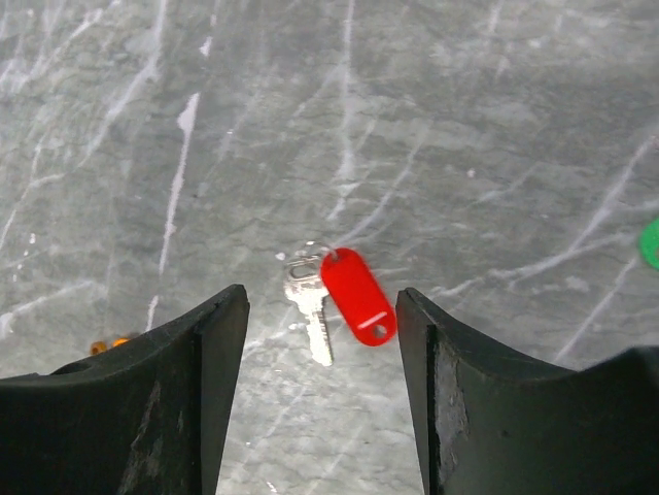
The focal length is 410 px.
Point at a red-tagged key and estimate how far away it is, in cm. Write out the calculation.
Pixel: (351, 284)
Edge pixels: (332, 253), (385, 341)
Apparent size = √((385 − 332)² + (341 − 253)²) = 103 px
Actual size ≈ 4.8 cm
Distance from the camera = focal length × actual size / apparent size = 410 × 4.8 / 103 = 19.1 cm
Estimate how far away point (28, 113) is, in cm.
25.3
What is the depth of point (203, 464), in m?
0.10
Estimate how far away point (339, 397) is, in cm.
19.6
